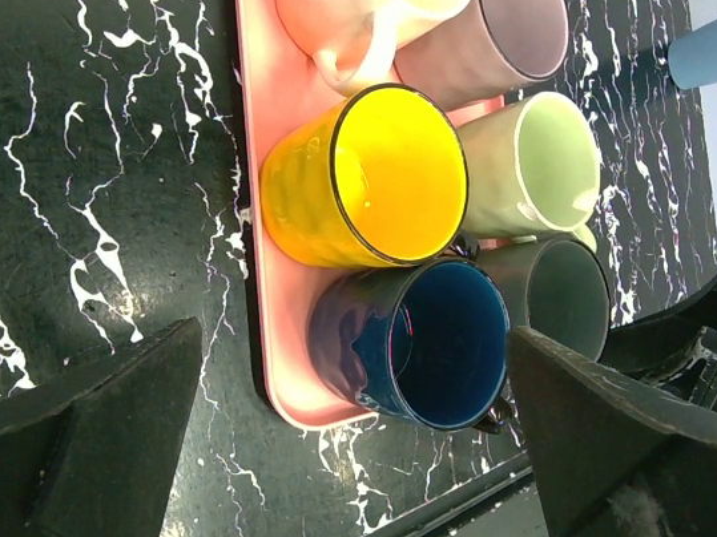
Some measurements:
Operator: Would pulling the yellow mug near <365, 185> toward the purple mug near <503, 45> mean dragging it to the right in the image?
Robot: yes
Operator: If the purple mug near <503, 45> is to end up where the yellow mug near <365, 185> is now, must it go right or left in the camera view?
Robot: left
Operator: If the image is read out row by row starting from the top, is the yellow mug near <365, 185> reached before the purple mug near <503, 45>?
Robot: no
